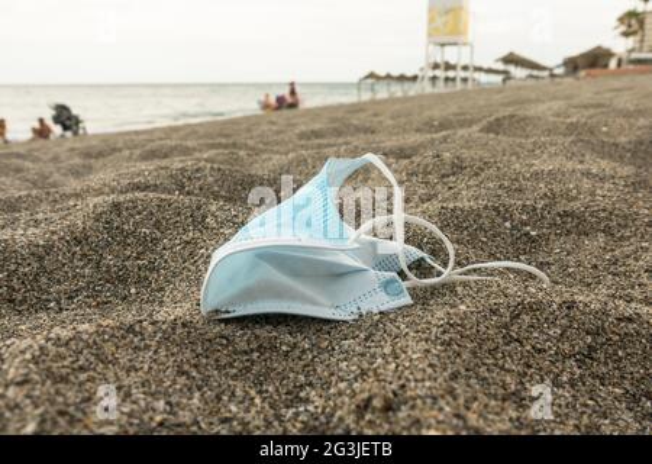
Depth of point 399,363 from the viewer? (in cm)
Around 41.6 cm.
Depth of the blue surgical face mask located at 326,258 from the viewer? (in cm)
Around 47.7 cm.
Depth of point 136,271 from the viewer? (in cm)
Around 57.8 cm.
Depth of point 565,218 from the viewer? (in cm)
Around 66.9 cm.
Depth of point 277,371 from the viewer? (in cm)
Around 43.1 cm.
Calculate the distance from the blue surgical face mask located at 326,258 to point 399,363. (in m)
The distance is about 0.090 m.
